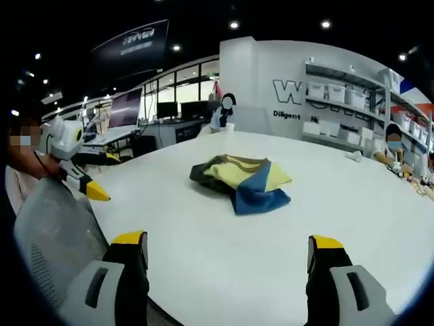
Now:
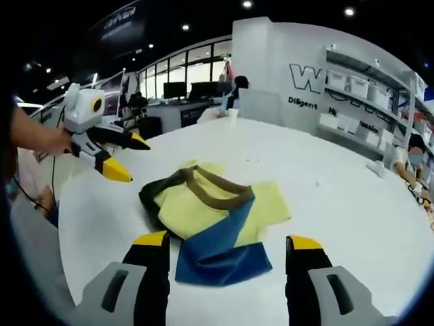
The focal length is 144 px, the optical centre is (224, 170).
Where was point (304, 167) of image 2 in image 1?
[293, 158]
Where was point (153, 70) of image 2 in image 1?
[142, 91]
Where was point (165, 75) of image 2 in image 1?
[153, 95]
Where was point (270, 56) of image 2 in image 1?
[254, 74]
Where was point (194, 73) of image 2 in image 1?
[183, 93]
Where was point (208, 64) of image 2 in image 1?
[196, 84]
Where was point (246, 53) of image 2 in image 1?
[232, 72]
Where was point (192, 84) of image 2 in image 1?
[182, 104]
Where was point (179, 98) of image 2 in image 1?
[171, 117]
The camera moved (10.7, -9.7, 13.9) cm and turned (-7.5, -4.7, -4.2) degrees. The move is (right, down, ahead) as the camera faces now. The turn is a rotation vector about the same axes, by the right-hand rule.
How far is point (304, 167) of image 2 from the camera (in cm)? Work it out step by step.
Match in image 1: (293, 158)
Lens distortion: too large to triangulate
Estimated depth ≈ 42.7 cm
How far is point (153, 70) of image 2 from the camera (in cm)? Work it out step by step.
Match in image 1: (142, 91)
Lens distortion: too large to triangulate
Estimated depth ≈ 426.7 cm
